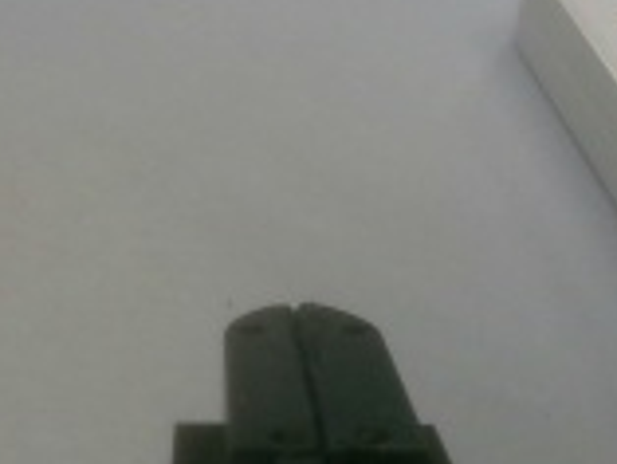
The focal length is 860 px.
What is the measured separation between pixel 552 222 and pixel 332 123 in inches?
2.63

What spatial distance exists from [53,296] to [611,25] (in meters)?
0.160

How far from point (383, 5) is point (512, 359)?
0.129 metres

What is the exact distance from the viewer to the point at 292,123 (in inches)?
9.94

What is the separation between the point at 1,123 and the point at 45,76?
0.072 ft

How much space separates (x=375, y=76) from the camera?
264 millimetres

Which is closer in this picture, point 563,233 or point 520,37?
point 563,233

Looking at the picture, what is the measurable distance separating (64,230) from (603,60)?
0.145 m

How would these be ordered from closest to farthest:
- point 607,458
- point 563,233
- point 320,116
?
point 607,458, point 563,233, point 320,116

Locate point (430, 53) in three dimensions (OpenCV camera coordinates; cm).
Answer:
(3.6, -5.3, 27.1)

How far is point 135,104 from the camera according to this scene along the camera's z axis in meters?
0.256

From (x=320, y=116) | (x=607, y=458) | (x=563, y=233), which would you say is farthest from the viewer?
(x=320, y=116)

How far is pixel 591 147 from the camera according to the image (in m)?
0.239

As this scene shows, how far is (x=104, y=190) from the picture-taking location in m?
0.236

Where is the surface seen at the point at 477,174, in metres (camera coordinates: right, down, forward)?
(0.045, -0.015, 0.242)

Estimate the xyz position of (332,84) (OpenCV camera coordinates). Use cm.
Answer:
(0.6, -4.3, 26.3)

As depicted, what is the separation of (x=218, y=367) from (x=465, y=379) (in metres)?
0.059

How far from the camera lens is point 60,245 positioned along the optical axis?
22.5cm

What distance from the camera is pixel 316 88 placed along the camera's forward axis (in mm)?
261

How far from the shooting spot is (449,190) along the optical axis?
0.784 feet

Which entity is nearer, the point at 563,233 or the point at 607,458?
the point at 607,458

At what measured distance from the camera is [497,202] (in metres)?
0.237
